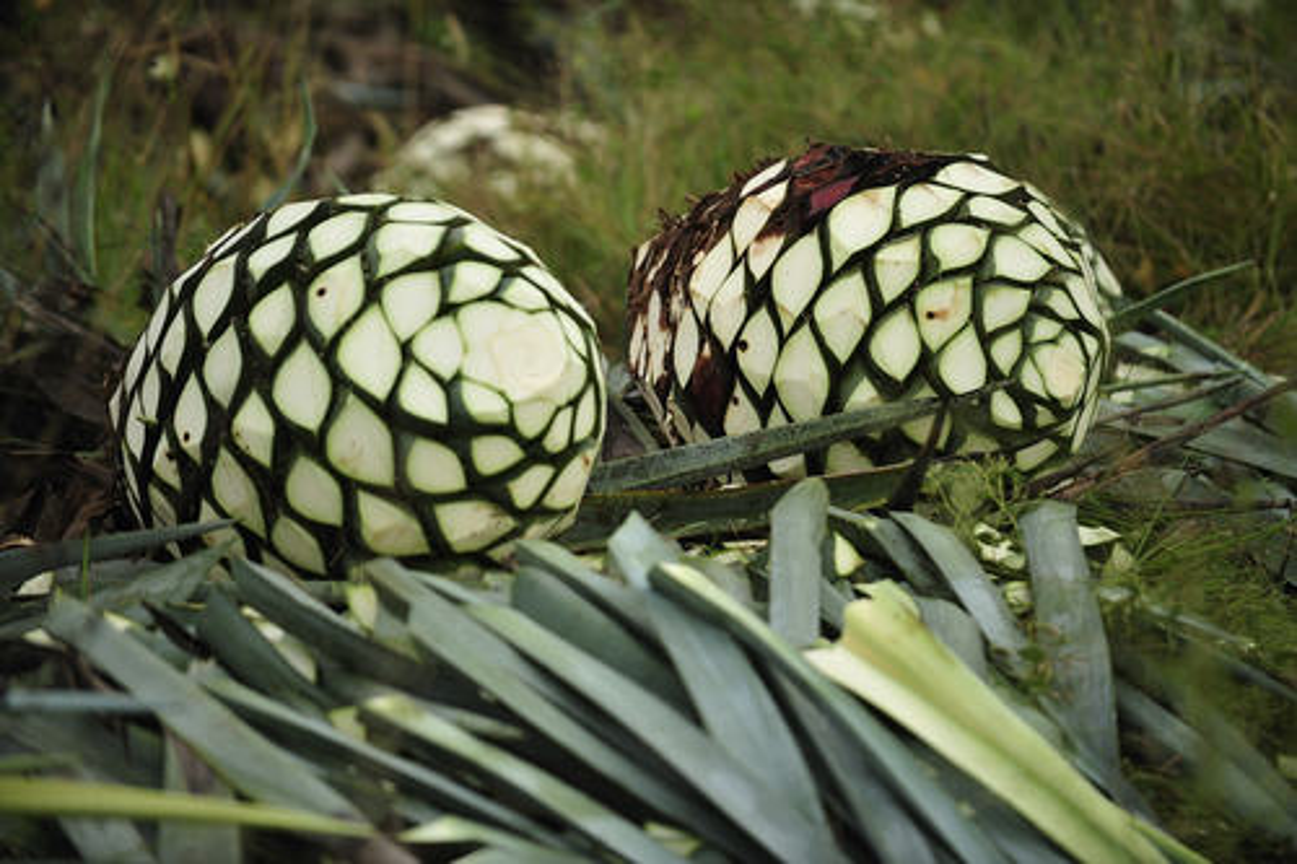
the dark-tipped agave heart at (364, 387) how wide 0.50 m
